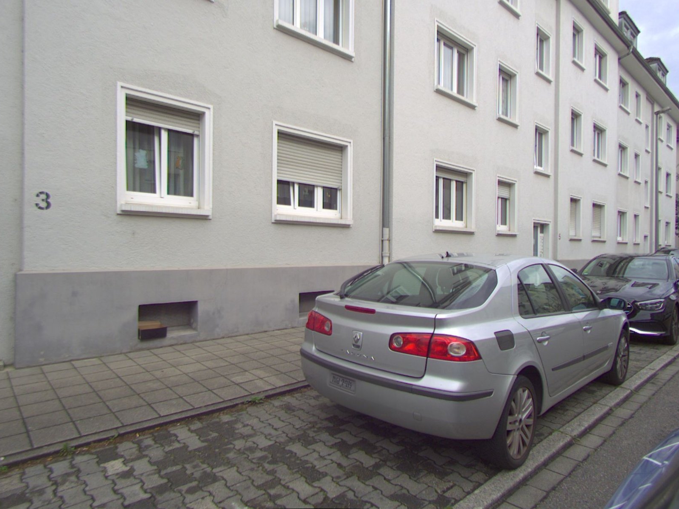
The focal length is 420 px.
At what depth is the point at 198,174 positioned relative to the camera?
243 inches

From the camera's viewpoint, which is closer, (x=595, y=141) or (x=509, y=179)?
(x=509, y=179)

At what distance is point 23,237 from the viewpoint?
4.58m

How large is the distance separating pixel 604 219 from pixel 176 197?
18403 mm

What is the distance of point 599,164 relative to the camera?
17465mm

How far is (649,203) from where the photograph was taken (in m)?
24.3

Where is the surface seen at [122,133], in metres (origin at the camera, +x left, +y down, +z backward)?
(2.79, -1.49, -5.25)

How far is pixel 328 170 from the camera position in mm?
7873

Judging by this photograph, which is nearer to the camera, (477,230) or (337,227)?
(337,227)

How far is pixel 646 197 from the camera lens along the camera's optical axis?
76.9ft

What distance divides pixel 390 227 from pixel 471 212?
3239 millimetres

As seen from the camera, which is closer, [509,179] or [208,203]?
[208,203]

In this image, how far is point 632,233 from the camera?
21.8 metres

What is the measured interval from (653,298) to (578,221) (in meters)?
10.5

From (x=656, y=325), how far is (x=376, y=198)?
5.02m

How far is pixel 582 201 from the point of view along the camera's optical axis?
1634cm

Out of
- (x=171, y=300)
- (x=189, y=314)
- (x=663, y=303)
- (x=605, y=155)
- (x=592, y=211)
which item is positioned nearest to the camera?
(x=171, y=300)

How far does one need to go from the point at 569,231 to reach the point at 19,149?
627 inches

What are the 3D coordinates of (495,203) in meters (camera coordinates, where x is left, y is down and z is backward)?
(-4.20, -1.34, -11.60)

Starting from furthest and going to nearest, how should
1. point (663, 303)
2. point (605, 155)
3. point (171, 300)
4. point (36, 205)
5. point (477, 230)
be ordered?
point (605, 155), point (477, 230), point (663, 303), point (171, 300), point (36, 205)

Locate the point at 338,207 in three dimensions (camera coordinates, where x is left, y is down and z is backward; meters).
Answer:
(0.03, -0.88, -8.18)

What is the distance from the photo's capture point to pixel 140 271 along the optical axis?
17.5 feet

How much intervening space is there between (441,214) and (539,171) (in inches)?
221
